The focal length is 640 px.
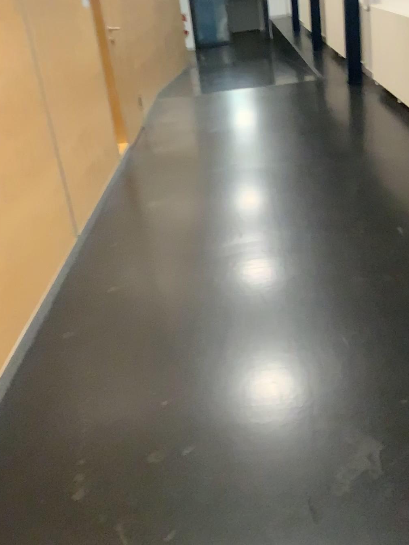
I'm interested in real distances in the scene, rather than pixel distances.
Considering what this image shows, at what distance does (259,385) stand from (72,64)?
267cm

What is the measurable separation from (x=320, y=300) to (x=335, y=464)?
3.35 feet

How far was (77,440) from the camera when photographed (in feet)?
7.28

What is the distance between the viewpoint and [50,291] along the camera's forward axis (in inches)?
129

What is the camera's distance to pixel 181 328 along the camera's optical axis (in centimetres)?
282

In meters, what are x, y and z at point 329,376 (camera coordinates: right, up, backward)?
(0.45, -0.38, -2.35)

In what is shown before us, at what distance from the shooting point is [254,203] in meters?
4.09

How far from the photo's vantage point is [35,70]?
132 inches

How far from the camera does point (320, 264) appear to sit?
3185mm

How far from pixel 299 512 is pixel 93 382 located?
40.1 inches

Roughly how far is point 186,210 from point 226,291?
1.23 metres

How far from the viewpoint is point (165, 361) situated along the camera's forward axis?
2.59 m

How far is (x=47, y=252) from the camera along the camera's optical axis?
3325 millimetres

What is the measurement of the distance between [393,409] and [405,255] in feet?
3.89

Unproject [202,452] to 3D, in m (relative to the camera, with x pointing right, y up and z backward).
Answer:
(-0.01, -0.57, -2.08)

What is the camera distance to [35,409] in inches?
94.7

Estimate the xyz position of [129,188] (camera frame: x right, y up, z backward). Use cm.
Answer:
(-55, 62, -471)
